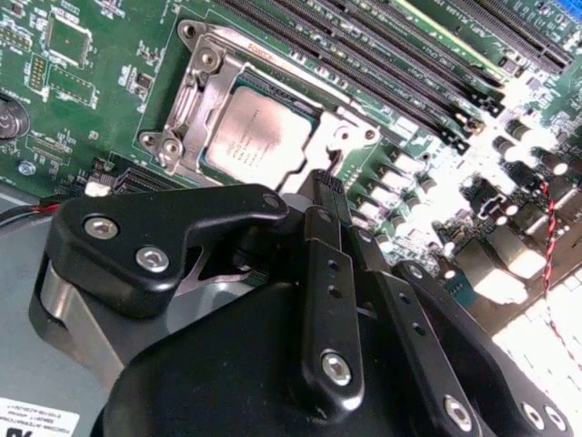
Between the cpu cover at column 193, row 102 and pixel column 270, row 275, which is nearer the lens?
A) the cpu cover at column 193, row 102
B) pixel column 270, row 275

B

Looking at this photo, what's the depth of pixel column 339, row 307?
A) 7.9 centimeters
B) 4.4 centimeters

A

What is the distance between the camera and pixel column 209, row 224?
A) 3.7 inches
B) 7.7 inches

A

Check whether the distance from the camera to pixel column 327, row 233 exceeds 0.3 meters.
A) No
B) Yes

A

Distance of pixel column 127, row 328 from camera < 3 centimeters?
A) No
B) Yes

A

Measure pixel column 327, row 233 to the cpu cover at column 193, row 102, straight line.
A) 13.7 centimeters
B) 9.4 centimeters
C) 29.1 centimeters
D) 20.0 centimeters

B

